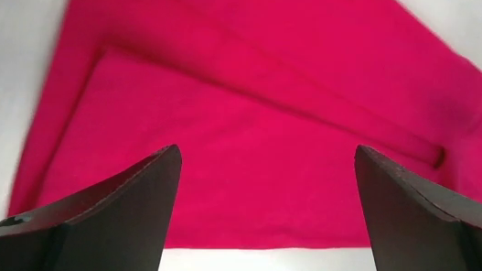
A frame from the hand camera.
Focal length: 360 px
Prompt: How far do the fingertips need to slide left or right to match up with the shirt at <250, 95>?
Response: 0.01 metres to the left.

Prompt: How far is the shirt at <250, 95> beyond where the jaws currently end, along the gripper axis?
Response: 0.08 metres.

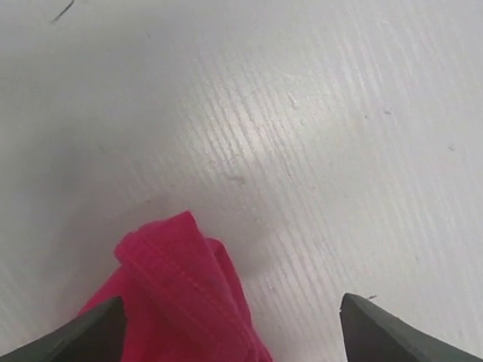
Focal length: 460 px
Prompt: How far is the bunched hem at <183, 283> beyond where the jaws currently end, along the gripper axis?
Response: 0.01 metres.

